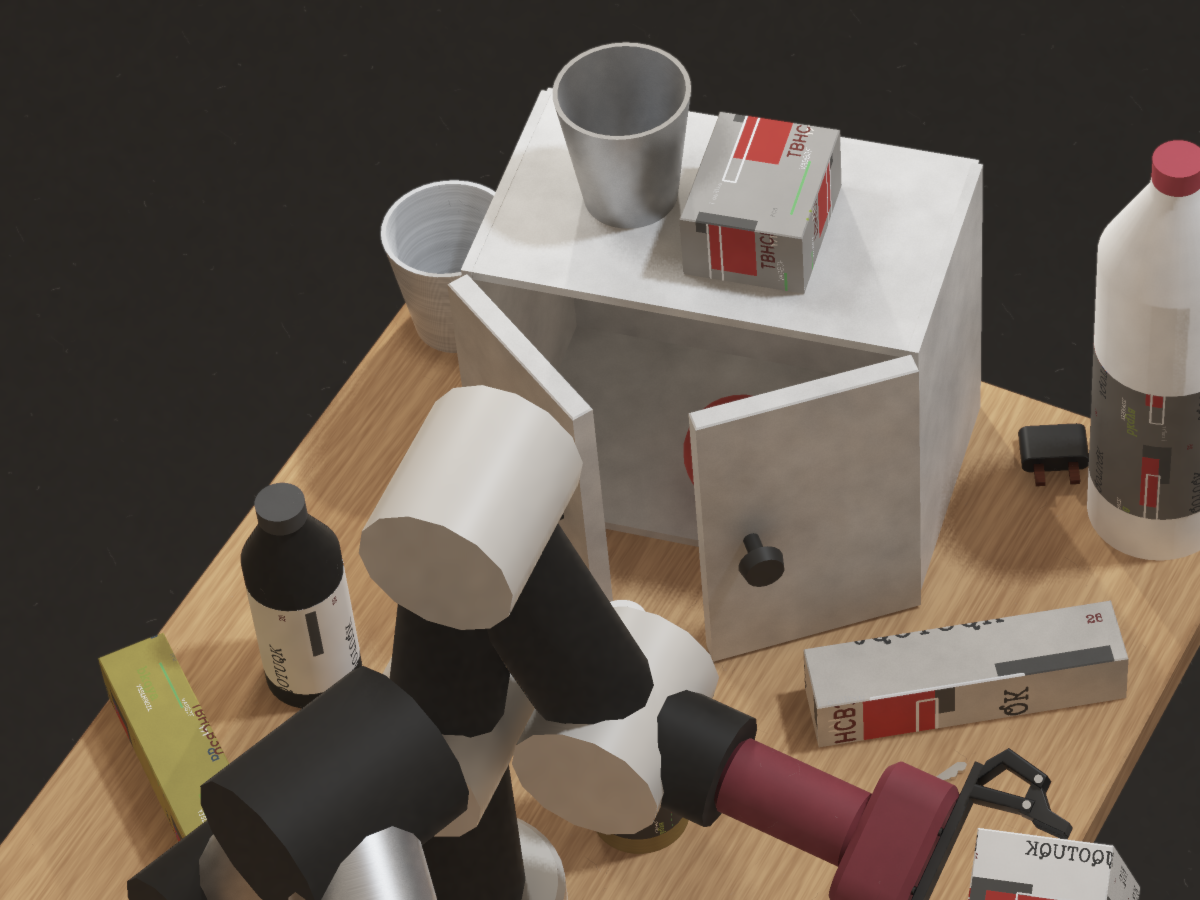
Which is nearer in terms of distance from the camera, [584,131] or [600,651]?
[600,651]

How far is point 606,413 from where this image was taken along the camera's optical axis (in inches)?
99.32

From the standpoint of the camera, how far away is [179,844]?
212.5 centimetres

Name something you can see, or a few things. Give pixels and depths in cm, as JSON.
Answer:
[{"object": "cup", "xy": [625, 130], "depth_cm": 234.9}, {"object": "charger", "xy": [1054, 450], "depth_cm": 246.6}]

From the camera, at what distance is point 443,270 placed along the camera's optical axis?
260.0 centimetres

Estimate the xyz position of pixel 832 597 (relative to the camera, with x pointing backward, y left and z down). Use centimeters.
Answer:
(-237.5, -14.3, 9.1)

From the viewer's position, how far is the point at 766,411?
2.229 metres

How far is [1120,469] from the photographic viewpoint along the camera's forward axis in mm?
2369

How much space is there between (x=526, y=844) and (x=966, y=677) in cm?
28.4

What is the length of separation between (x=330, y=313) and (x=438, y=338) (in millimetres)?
1278

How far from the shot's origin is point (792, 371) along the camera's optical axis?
253.5cm

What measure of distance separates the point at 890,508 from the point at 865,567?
52 millimetres

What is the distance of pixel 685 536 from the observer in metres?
2.450

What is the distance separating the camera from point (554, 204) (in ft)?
7.706

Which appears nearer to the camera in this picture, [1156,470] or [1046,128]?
[1156,470]

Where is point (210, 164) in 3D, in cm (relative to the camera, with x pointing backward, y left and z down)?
(-398.0, 40.1, -29.4)

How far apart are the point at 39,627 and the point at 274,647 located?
1.288m

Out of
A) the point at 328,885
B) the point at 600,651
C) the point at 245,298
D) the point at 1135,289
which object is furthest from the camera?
the point at 245,298
